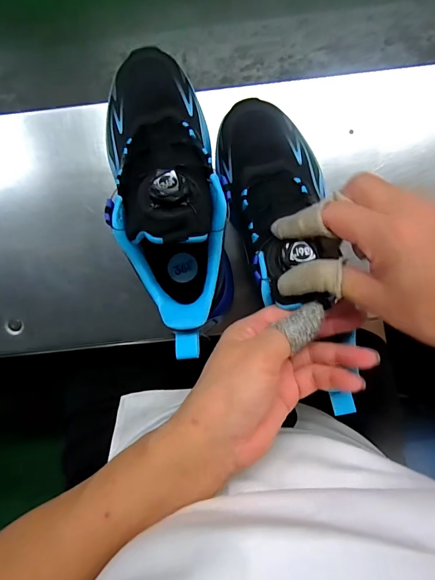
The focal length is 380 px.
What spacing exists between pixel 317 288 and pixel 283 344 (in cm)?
4.2

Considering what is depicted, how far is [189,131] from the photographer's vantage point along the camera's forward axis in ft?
0.956

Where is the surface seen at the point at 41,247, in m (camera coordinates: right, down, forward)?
(-0.171, -0.042, 0.366)

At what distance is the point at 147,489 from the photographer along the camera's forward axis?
0.208m

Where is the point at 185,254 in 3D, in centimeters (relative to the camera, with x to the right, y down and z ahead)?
(-2.8, -3.2, 33.5)

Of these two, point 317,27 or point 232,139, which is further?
point 317,27

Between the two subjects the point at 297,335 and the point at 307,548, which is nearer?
the point at 307,548

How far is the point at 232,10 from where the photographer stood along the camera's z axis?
0.377m

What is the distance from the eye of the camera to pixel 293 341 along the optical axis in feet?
0.775

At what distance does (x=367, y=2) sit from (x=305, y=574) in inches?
18.45

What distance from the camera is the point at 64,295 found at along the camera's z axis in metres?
0.372

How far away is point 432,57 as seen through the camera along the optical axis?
1.230ft

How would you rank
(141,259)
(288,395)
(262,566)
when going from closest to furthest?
(262,566), (288,395), (141,259)

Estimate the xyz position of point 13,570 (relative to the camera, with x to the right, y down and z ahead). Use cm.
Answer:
(-11.4, 15.6, 21.0)

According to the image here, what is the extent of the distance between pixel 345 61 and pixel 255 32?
9.4 cm

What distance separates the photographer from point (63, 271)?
0.366 metres

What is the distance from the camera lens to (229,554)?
0.158m

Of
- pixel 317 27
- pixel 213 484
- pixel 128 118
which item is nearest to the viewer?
pixel 213 484

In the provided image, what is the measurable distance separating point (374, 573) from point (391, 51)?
16.80 inches

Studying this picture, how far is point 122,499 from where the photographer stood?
0.210 metres

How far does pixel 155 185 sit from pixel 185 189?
0.020 m

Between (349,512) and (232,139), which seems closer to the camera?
(349,512)

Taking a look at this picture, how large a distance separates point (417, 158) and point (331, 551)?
0.344 meters
